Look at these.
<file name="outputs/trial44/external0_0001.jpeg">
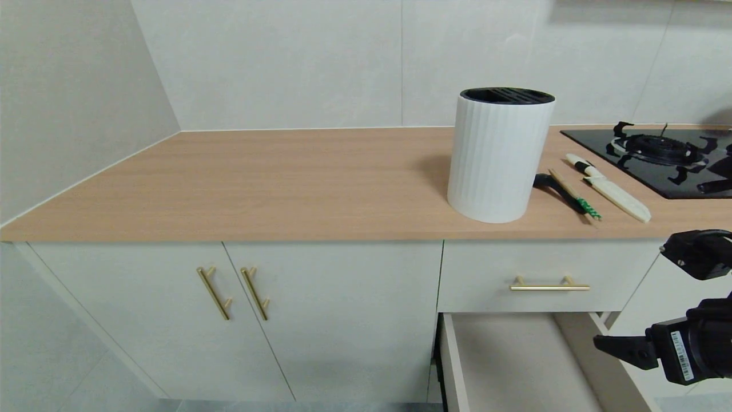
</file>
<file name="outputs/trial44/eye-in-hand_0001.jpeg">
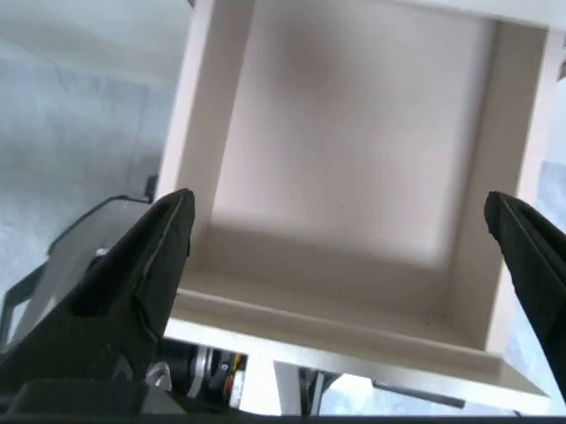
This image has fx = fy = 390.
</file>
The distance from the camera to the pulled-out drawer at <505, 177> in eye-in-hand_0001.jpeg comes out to 37.2 centimeters.
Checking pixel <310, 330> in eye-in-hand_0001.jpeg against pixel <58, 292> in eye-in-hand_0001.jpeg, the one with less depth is pixel <310, 330> in eye-in-hand_0001.jpeg.
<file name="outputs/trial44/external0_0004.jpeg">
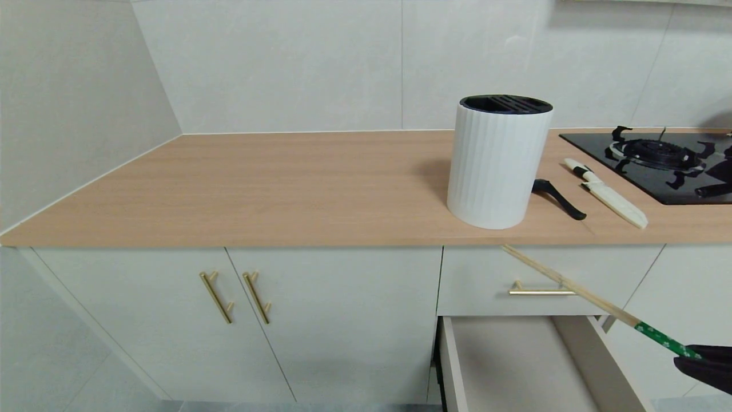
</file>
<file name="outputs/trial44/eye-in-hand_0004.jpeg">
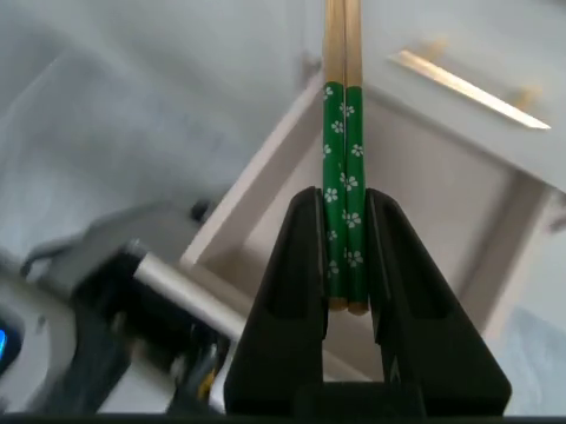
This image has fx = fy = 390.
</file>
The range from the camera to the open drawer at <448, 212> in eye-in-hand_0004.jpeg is 60.0 centimeters.
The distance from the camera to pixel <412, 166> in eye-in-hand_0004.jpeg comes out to 61.7 centimeters.
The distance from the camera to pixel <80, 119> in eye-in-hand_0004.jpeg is 109.6 centimeters.
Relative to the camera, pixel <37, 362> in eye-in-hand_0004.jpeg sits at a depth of 39.0 centimeters.
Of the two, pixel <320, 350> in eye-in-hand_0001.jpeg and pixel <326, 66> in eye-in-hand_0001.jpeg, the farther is pixel <326, 66> in eye-in-hand_0001.jpeg.
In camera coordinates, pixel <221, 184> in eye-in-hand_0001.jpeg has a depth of 53.3 centimeters.
